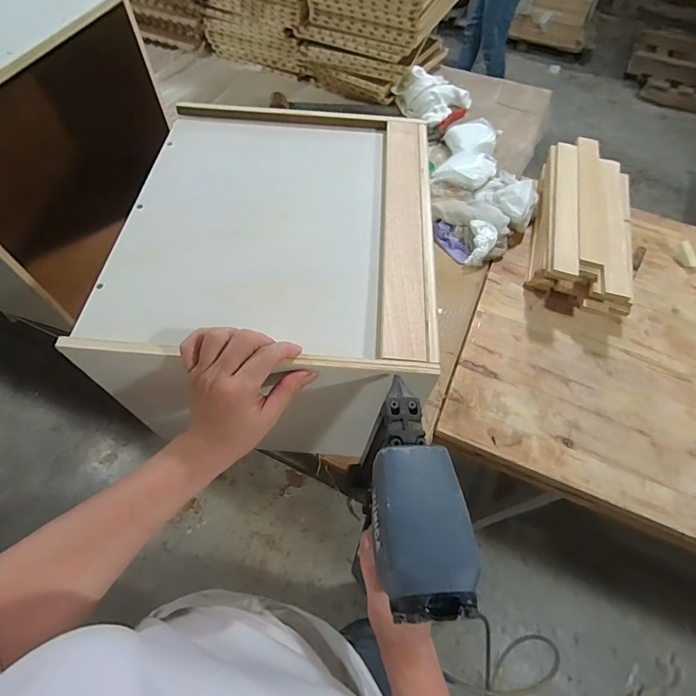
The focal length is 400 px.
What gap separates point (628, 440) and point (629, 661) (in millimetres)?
969

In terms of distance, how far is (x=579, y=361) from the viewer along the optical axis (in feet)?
2.231

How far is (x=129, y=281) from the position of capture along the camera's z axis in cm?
41.6

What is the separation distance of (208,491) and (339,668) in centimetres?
99.9

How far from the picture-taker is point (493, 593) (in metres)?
1.245

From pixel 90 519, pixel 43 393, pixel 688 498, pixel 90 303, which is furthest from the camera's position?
pixel 43 393

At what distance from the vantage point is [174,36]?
117.6cm

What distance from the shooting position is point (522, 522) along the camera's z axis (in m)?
1.279

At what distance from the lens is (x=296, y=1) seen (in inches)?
38.47

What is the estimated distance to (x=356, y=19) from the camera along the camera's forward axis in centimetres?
92.2

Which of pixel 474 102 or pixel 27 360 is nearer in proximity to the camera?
pixel 474 102

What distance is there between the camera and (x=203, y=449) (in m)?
0.331

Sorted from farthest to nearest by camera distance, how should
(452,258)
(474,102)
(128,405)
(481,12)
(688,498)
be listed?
(481,12) → (474,102) → (452,258) → (688,498) → (128,405)

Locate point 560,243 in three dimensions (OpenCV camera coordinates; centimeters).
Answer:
(36.0, -17.7, 67.7)

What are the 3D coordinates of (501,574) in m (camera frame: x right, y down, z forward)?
(0.479, 0.708, 1.255)

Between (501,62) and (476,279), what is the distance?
2031mm

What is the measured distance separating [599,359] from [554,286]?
0.147 metres

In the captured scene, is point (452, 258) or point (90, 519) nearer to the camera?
point (90, 519)

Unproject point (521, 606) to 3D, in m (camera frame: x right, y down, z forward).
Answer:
(0.526, 0.783, 1.214)

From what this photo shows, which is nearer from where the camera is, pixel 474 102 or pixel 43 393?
pixel 474 102

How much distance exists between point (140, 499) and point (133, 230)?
0.289 meters

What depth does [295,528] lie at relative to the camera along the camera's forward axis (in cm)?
127.5

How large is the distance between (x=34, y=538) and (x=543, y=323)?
0.741 metres
